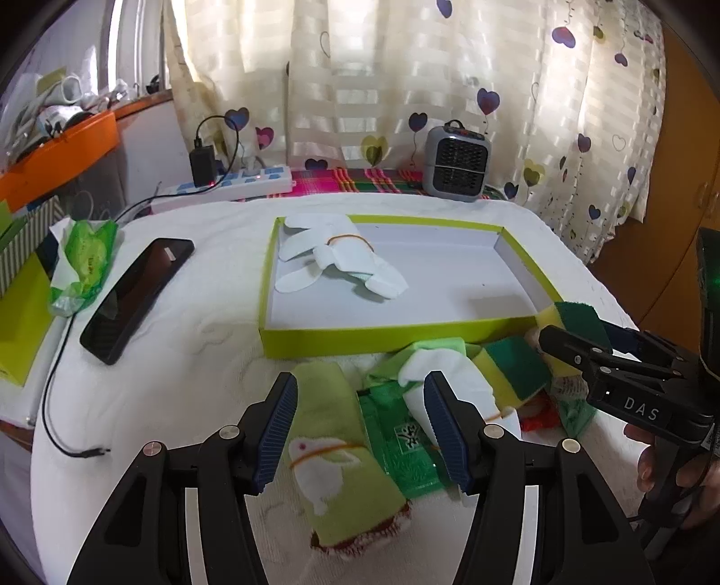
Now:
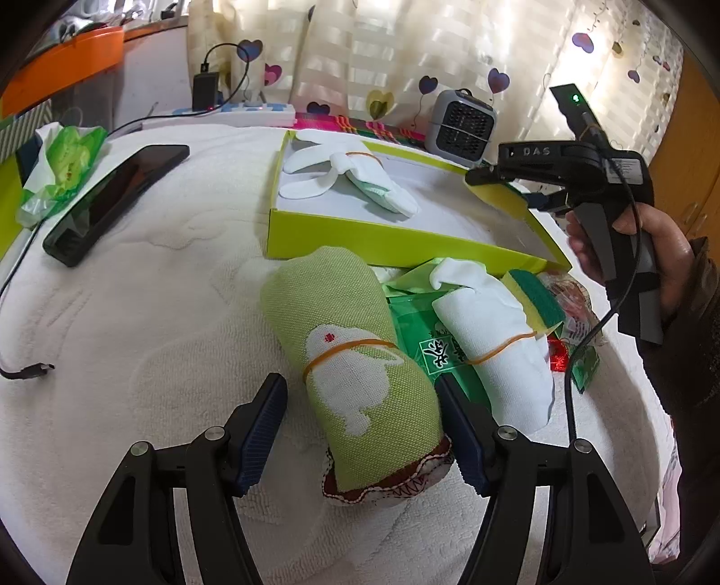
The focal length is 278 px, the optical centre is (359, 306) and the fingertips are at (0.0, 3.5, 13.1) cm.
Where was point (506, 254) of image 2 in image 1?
[485, 324]
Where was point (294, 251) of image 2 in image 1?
[288, 355]
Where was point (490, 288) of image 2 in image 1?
[460, 373]
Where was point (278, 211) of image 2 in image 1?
[266, 331]
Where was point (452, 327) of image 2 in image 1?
[418, 418]
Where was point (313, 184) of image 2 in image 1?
[305, 273]
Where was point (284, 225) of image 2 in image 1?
[274, 339]
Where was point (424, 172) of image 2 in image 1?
[414, 234]
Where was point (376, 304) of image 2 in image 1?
[345, 412]
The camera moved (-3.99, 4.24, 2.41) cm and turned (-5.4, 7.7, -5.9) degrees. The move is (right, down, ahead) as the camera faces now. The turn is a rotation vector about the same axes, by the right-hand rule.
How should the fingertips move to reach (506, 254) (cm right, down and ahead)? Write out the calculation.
In image 1: (485, 324)
Lens distortion: too large to triangulate
Depth by eye ~ 18.6 cm
Right of the camera ~ 11.0 cm
Down from the camera ~ -3.9 cm
From the fingertips = (right, down, depth) - fingertips = (11.0, -3.9, 18.6) - (0.0, 3.5, 13.1) = (11.0, -7.4, 5.5) cm
Between the fingers? no
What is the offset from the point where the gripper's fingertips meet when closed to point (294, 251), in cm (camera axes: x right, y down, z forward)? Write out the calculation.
In image 1: (288, 355)
Lens distortion: small
With the camera's turn undone = (288, 355) rotated by (5.4, -7.7, 5.9) degrees = (244, 320)
Disparity in y = 320 - 251 = 69 px
Pixels from centre = 320 - 306 = 14 px
Depth = (focal length * move down - pixels from centre * move ahead) / disparity = (278 * 4.24 - 14 * 2.41) / 69 = (1178.72 - 33.74) / 69 = 1144.98 / 69 = 16.6 cm
Right of the camera = (x - centre x) * depth / focal length = (294 - 359) * 16.6 / 278 = -3.9 cm
Down from the camera = (y - centre y) * depth / focal length = (251 - 306) * 16.6 / 278 = -3.3 cm
From the fingertips = (right, down, depth) - fingertips = (-3.9, -3.3, 16.6) - (0.0, 3.5, 13.1) = (-3.9, -6.8, 3.5) cm
Between the fingers? no
